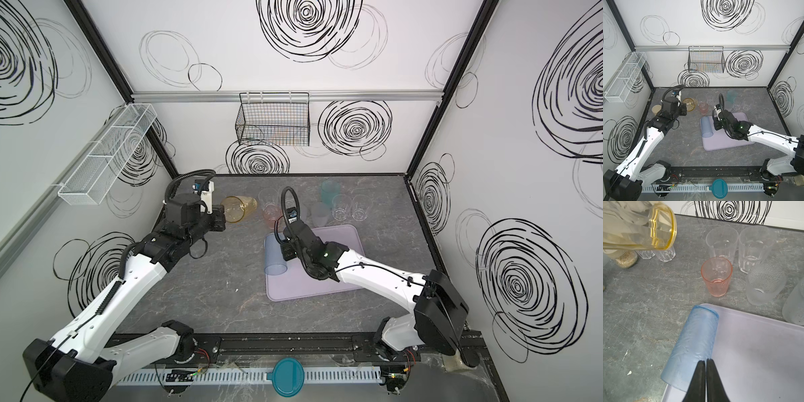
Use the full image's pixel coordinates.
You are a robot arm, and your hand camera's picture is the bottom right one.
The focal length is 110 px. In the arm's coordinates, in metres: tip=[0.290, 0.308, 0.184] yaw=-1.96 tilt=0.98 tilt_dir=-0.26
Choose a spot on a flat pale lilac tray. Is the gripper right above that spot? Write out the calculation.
Flat pale lilac tray: pixel (792, 357)
Spot straight below the gripper: (719, 365)
Error right in the image ≈ 0.149 m
Error up in the image ≈ 0.011 m
Image right, in the arm's axes = (cos(yaw), sin(yaw)) = (cos(-1.96), sin(-1.96)) = (-0.379, -0.925)
Image up, in the arm's axes = (-sin(yaw), cos(yaw)) = (0.925, -0.379)
Move = error right * image right + error up * image up = 0.149 * (-0.379, -0.925) + 0.011 * (0.925, -0.379) = (-0.046, -0.142) m
Goal = tip + move = (0.290, 0.308) + (-0.046, -0.142) = (0.244, 0.166) m
Length of the move = sqrt((-0.046)^2 + (-0.142)^2) = 0.149 m
Lined up (within 0.02 m)? 0.149 >= 0.02, so no
